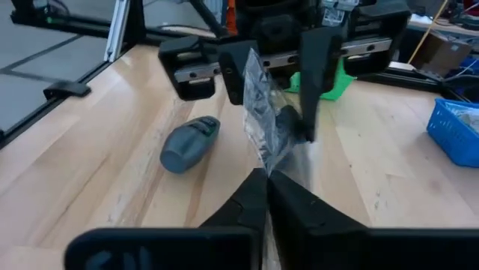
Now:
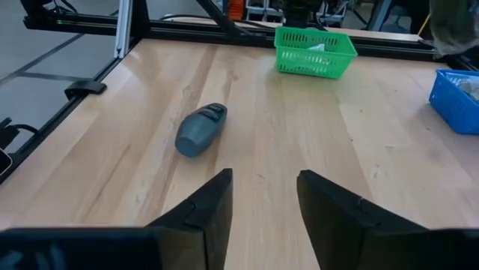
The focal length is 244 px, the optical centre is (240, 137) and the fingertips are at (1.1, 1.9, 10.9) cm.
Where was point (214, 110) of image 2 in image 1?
[206, 123]
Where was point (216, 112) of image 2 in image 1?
[208, 125]
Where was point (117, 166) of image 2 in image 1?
[91, 178]
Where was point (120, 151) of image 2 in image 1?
[98, 161]
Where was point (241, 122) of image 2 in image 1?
[234, 138]
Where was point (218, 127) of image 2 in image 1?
[209, 142]
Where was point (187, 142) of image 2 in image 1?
[174, 157]
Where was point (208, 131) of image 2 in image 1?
[198, 145]
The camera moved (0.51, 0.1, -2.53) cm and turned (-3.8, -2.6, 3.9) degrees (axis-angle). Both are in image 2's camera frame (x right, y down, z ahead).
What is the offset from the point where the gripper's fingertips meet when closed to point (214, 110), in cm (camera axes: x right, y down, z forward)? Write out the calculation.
In image 1: (206, 123)
Lens distortion: small
With the camera's turn undone = (206, 123) rotated by (3.8, 2.6, -3.9) degrees = (216, 109)
Disparity in x = 216 − 214 = 2 px, too small to triangulate
Depth ≈ 32.4 cm
Right of the camera = (x − centre x) × depth / focal length = (214 − 240) × 32.4 / 244 = -3.5 cm
Down from the camera = (y − centre y) × depth / focal length = (110 − 137) × 32.4 / 244 = -3.6 cm
Offset = (right, down, depth) − fingertips = (-3.5, -3.6, 32.4) − (1.1, 1.9, 10.9) = (-4.6, -5.5, 21.5) cm
Would the fingertips close on that exact spot? no
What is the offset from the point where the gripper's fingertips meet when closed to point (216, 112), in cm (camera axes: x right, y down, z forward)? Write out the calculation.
In image 1: (208, 125)
Lens distortion: small
With the camera's turn undone = (208, 125) rotated by (3.8, 2.6, -3.9) degrees = (218, 111)
Disparity in x = 218 − 216 = 2 px, too small to triangulate
Depth ≈ 32.3 cm
Right of the camera = (x − centre x) × depth / focal length = (216 − 240) × 32.3 / 244 = -3.2 cm
Down from the camera = (y − centre y) × depth / focal length = (112 − 137) × 32.3 / 244 = -3.3 cm
Offset = (right, down, depth) − fingertips = (-3.2, -3.3, 32.3) − (1.1, 1.9, 10.9) = (-4.3, -5.2, 21.4) cm
Would the fingertips close on that exact spot? no
